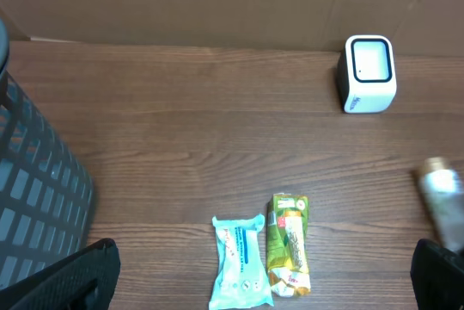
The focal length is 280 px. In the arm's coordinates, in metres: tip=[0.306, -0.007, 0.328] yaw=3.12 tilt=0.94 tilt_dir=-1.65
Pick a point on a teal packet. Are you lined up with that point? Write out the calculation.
Teal packet: pixel (241, 292)
Going straight down, the gripper lands at: (241, 288)
Error right in the picture: about 0.000 m
Error up in the picture: about -0.004 m
Picture right, in the arm's axes = (cos(yaw), sin(yaw)) = (cos(3.12), sin(3.12)) = (-1.000, 0.022)
Picture up, in the arm's axes = (-sin(yaw), cos(yaw)) = (-0.022, -1.000)
Move = error right * picture right + error up * picture up = 0.000 * (-1.000, 0.022) + (-0.004) * (-0.022, -1.000) = (0.000, 0.004) m
Target = tip + move = (0.306, -0.007) + (0.000, 0.004) = (0.306, -0.003) m
Distance to move = sqrt(0.000^2 + 0.004^2) = 0.004 m
Lined up (within 0.02 m)? 0.004 < 0.02, so yes
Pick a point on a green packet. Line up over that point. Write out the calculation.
Green packet: pixel (289, 206)
Going straight down, the gripper lands at: (241, 288)
Error right in the picture: about 0.065 m
Error up in the picture: about 0.106 m
Picture right, in the arm's axes = (cos(yaw), sin(yaw)) = (cos(3.12), sin(3.12)) = (-1.000, 0.022)
Picture up, in the arm's axes = (-sin(yaw), cos(yaw)) = (-0.022, -1.000)
Move = error right * picture right + error up * picture up = 0.065 * (-1.000, 0.022) + 0.106 * (-0.022, -1.000) = (-0.067, -0.105) m
Target = tip + move = (0.306, -0.007) + (-0.067, -0.105) = (0.239, -0.112) m
Distance to move = sqrt((-0.067)^2 + (-0.105)^2) = 0.125 m
Already lined up (within 0.02 m)? 0.125 >= 0.02, so no
